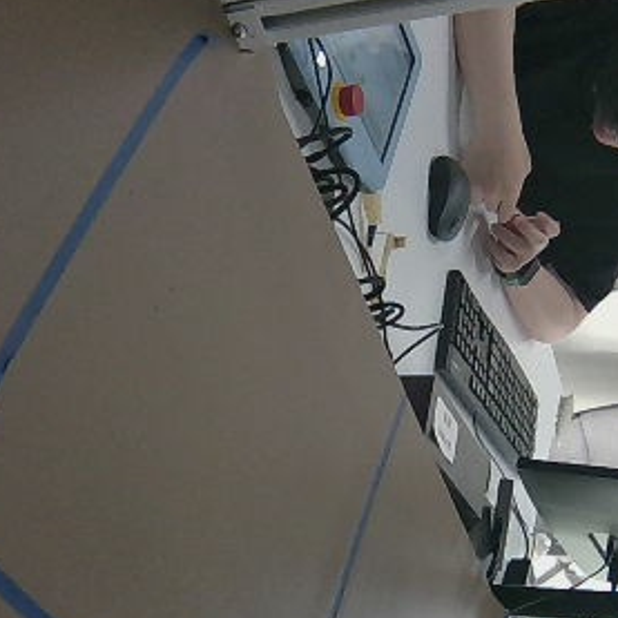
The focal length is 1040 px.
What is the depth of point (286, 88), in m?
0.93
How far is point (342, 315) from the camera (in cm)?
81.7
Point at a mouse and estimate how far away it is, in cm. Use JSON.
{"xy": [447, 213], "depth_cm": 127.4}
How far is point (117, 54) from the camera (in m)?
0.56
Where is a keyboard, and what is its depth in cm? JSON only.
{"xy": [476, 364], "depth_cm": 140.6}
